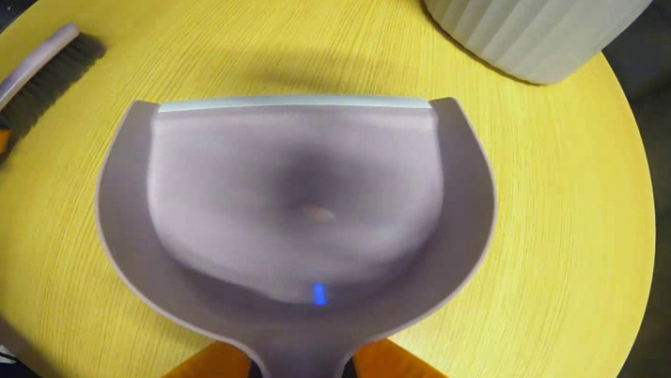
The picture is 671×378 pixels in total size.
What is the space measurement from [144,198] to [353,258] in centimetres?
12.8

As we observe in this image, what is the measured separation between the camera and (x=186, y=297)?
12.7 centimetres

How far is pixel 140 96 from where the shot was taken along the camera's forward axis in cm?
15.9

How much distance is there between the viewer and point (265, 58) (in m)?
0.181

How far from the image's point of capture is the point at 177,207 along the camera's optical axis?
6.14 inches

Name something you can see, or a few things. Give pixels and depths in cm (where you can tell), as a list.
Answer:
- lilac dustpan [299,196]: 16.7 cm
- broom [25,73]

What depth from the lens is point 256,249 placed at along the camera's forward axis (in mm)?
157

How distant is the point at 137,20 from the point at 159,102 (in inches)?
5.01

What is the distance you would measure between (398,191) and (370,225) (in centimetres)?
2.8

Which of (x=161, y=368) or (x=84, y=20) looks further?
(x=84, y=20)

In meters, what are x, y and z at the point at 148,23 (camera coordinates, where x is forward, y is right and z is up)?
(0.183, -0.154, 0.163)

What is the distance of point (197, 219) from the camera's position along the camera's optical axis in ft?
0.512

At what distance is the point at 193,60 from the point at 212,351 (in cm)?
19.8

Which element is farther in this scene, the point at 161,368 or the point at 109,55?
the point at 109,55

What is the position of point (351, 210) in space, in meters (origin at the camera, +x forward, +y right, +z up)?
(0.170, 0.009, -0.014)

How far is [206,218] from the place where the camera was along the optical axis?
157 millimetres

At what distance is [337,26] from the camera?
7.91 inches
